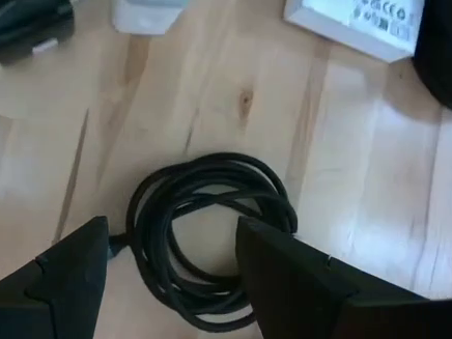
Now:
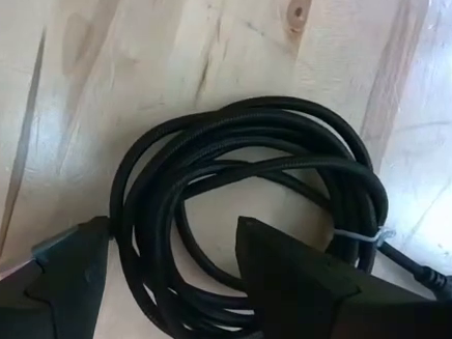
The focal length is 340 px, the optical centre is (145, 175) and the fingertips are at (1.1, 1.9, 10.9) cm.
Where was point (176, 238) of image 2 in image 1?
[167, 247]
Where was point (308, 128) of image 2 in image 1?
[249, 173]
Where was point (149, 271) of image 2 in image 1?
[156, 271]
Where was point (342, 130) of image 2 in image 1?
[269, 174]
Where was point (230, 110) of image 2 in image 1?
[202, 161]
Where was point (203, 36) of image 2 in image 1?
[188, 116]
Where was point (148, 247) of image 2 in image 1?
[152, 252]
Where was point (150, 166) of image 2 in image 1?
[152, 197]
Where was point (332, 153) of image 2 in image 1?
[263, 189]
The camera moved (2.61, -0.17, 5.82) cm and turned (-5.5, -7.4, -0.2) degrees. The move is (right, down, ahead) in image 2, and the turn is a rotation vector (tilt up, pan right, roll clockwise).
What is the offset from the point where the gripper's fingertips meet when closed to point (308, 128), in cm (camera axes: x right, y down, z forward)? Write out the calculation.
Match in image 1: (249, 173)
Lens distortion: small
With the camera's turn undone = (249, 173) rotated by (5.5, 7.4, 0.2) degrees = (300, 140)
Disparity in y = 140 − 128 = 12 px
Pixels from centre = 140 − 175 = -35 px
Depth = (focal length × move down − pixels from centre × move ahead) / disparity = (340 × (-0.17) − (-35) × 5.82) / 12 = (-57.8 − (-203.7)) / 12 = 145.9 / 12 = 12.2 cm
Right of the camera = (x − centre x) × depth / focal length = (308 − 145) × 12.2 / 340 = 5.8 cm
Down from the camera = (y − centre y) × depth / focal length = (128 − 175) × 12.2 / 340 = -1.7 cm
From the fingertips = (right, down, depth) − fingertips = (5.8, -1.7, 12.2) − (1.1, 1.9, 10.9) = (4.7, -3.6, 1.3) cm
Between the fingers? no
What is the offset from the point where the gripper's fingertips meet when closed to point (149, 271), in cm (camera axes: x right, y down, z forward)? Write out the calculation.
Match in image 1: (156, 271)
Lens distortion: small
With the camera's turn undone = (156, 271) rotated by (5.5, 7.4, 0.2) degrees = (199, 238)
Disparity in x = 199 − 149 = 50 px
Pixels from centre = 199 − 145 = 54 px
Depth = (focal length × move right − pixels from centre × move ahead) / disparity = (340 × 2.61 − 54 × 5.82) / 50 = (887.4 − 314.28) / 50 = 573.12 / 50 = 11.5 cm
Right of the camera = (x − centre x) × depth / focal length = (149 − 145) × 11.5 / 340 = 0.1 cm
Down from the camera = (y − centre y) × depth / focal length = (271 − 175) × 11.5 / 340 = 3.2 cm
From the fingertips = (right, down, depth) − fingertips = (0.1, 3.2, 11.5) − (1.1, 1.9, 10.9) = (-1.0, 1.3, 0.6) cm
Between the fingers? maybe
